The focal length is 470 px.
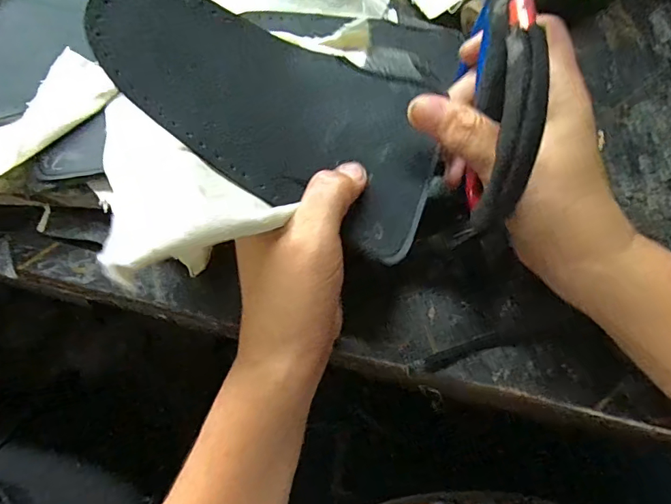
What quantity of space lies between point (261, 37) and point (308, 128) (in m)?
0.047

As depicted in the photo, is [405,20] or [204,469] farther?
[405,20]

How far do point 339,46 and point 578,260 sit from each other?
0.157 meters

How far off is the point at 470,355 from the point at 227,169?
16.3cm

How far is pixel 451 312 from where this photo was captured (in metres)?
0.269

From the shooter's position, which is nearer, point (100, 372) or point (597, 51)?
point (597, 51)

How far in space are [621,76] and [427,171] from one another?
0.613 feet

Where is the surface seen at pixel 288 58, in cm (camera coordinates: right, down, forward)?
(-2.3, -9.4, 22.8)

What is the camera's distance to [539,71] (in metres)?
0.181

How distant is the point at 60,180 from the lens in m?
0.271

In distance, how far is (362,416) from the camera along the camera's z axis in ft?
1.467

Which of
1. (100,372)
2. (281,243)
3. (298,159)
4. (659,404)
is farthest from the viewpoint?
(100,372)

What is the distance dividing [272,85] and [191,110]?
45 millimetres

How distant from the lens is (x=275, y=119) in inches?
8.72

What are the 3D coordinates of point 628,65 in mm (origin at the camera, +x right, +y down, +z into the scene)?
(202, -129, 326)

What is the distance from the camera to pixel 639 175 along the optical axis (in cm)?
29.7

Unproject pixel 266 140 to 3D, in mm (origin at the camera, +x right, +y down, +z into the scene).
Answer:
(-32, -51, 217)

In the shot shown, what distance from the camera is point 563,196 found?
0.212 m

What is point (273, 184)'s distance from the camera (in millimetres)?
215

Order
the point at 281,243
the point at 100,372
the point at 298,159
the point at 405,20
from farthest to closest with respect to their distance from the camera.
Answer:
the point at 100,372
the point at 405,20
the point at 298,159
the point at 281,243

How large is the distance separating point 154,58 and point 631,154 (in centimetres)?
28.5

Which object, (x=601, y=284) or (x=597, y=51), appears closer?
(x=601, y=284)

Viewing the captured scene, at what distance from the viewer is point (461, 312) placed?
26.8 cm
